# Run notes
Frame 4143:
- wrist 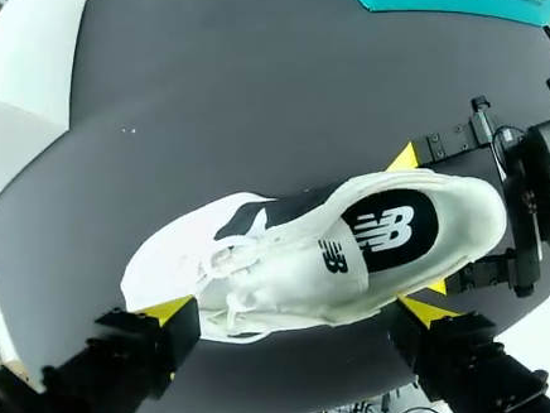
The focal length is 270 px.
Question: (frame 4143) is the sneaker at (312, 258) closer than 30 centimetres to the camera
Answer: Yes

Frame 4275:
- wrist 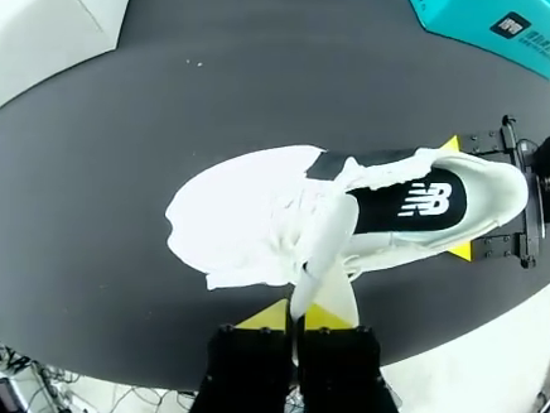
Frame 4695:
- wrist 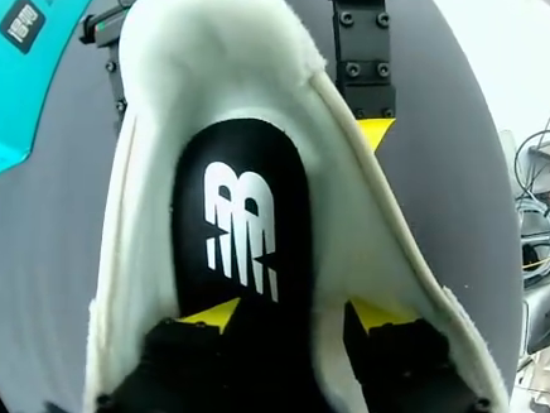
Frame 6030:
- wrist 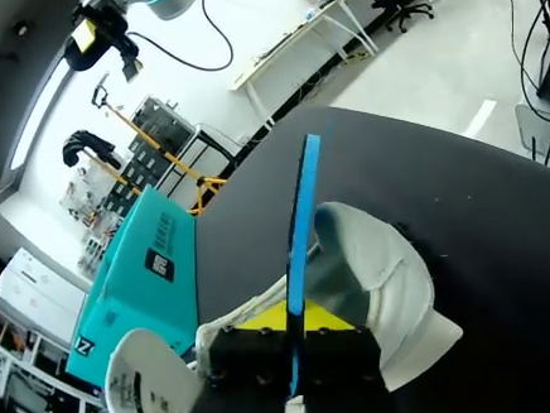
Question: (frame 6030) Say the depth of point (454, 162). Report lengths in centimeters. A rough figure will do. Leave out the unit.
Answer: 21

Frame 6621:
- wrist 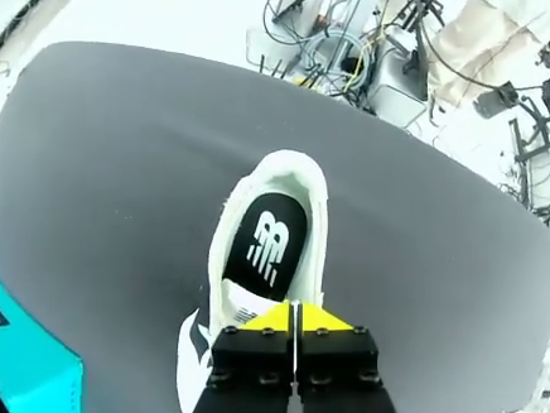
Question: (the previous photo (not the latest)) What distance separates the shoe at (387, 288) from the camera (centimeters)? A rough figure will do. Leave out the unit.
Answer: 10

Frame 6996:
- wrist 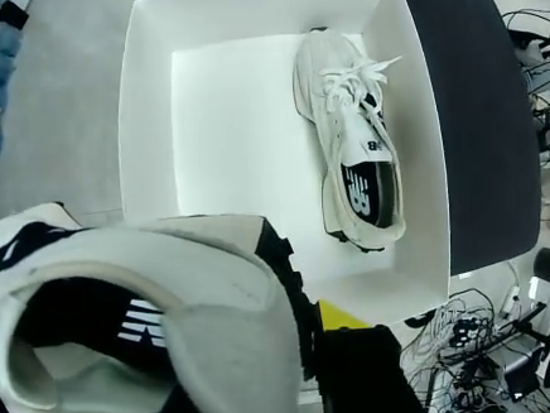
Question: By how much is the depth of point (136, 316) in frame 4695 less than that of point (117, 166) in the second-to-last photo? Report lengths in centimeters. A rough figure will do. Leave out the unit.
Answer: 19

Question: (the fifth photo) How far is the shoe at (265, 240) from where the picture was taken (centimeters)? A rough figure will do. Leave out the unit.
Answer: 22

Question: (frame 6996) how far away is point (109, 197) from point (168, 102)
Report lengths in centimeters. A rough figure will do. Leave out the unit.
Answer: 18

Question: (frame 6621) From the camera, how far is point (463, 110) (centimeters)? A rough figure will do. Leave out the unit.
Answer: 129

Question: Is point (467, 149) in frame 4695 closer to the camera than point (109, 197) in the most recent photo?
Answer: Yes

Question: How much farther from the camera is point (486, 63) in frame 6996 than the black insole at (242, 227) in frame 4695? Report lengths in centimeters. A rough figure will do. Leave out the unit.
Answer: 23

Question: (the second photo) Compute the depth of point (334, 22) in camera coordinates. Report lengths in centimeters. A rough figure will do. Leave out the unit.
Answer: 26

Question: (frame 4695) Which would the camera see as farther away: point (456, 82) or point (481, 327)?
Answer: point (456, 82)

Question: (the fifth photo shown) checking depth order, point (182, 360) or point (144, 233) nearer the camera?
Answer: point (182, 360)

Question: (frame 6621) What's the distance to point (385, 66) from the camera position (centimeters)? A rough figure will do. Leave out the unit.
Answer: 87

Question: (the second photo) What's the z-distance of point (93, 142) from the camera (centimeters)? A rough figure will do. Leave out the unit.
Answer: 24

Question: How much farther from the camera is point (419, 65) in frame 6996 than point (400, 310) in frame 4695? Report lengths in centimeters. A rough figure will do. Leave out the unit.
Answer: 13

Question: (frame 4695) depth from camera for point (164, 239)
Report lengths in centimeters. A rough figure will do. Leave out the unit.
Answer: 10

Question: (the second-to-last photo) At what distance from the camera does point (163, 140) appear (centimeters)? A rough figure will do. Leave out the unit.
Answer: 28

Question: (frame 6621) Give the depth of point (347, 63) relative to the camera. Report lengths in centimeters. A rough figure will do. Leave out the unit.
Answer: 100

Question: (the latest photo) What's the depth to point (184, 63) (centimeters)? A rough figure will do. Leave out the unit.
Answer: 34

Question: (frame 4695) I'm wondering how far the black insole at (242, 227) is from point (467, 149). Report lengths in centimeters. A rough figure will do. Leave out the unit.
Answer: 16

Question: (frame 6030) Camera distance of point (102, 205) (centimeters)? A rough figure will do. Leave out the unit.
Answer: 289

